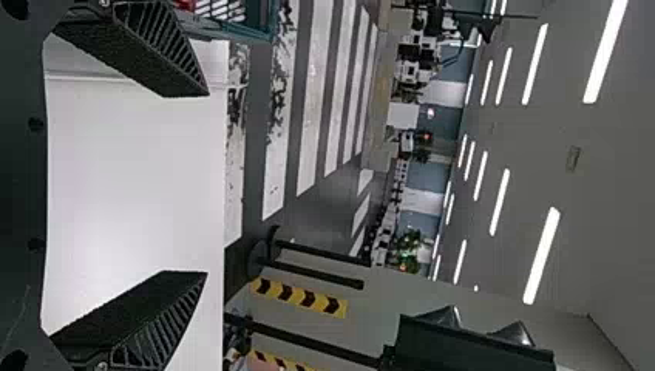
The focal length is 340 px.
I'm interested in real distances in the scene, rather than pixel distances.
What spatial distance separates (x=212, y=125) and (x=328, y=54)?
10.395ft

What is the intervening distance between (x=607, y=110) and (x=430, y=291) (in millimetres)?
2321

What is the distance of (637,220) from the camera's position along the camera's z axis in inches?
93.67

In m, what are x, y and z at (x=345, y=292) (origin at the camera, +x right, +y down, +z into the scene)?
(0.141, 0.876, 2.687)

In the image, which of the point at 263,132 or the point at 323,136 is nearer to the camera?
the point at 263,132

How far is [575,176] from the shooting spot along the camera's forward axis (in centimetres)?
340.4

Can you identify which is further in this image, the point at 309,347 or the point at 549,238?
the point at 549,238

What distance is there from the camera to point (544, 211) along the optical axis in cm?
403.3

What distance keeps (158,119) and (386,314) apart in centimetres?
236.3

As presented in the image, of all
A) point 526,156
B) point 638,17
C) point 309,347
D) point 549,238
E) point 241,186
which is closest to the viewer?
point 309,347

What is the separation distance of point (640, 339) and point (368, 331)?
1.76 metres

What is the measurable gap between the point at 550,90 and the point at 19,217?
559.4 cm

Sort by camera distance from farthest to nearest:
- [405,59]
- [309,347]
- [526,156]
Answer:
[405,59], [526,156], [309,347]

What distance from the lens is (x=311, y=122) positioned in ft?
11.21

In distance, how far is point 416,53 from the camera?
8536mm

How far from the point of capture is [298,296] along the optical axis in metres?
2.58

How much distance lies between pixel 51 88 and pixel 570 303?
3.88 meters

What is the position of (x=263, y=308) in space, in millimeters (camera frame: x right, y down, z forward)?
(-521, 1009, 2707)

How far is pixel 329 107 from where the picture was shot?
3910mm

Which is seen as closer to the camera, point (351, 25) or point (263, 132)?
point (263, 132)

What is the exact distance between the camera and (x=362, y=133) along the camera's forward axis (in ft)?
20.62

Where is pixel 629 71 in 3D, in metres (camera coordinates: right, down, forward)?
(2.556, -0.950, 2.815)

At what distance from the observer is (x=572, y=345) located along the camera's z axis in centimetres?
234.5
